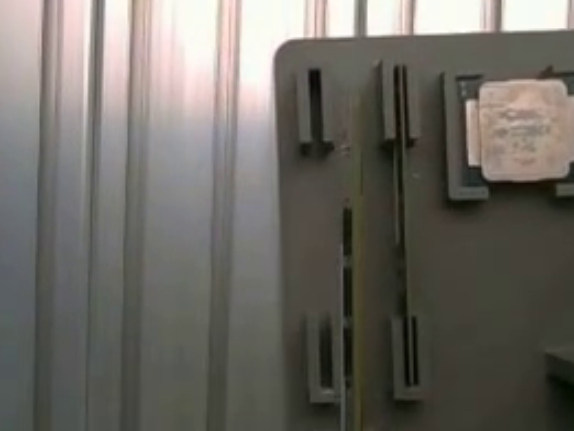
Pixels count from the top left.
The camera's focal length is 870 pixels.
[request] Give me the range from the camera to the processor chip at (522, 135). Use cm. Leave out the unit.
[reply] 37.7
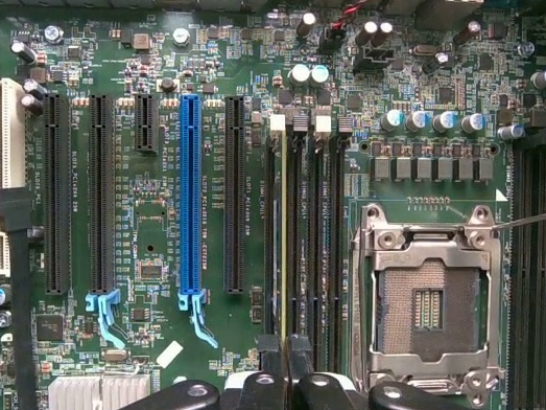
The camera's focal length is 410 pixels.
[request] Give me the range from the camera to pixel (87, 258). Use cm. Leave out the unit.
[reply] 18.9
